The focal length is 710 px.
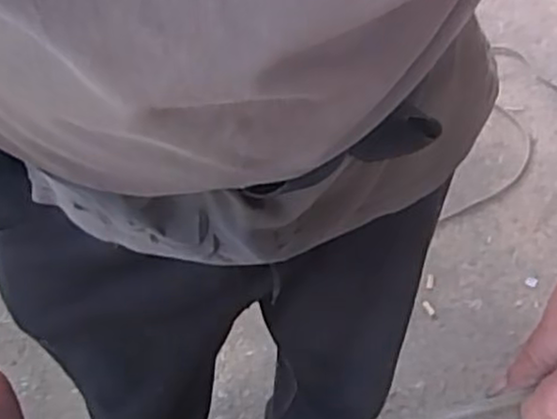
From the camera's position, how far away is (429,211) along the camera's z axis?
57.8 cm

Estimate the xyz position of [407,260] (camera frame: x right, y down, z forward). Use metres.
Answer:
(0.106, 0.043, 0.581)

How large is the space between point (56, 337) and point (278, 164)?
45.2 cm

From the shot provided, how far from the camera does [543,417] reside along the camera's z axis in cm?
31.2

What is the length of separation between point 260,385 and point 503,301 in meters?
0.505

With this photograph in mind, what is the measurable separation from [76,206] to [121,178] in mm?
174

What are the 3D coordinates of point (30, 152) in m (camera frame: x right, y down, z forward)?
(-0.113, -0.025, 0.325)

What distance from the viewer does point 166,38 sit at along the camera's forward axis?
24.1 cm

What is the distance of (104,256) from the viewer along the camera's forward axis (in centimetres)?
54.4

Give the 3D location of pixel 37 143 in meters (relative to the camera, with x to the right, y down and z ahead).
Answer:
(-0.104, -0.028, 0.309)

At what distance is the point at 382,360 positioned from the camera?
67.9 cm

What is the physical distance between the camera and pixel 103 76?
0.250 m

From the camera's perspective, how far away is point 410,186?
0.491 meters

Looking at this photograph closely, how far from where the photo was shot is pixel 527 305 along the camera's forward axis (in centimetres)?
139.5

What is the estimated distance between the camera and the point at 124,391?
702 mm

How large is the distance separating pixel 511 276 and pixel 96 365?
985 millimetres
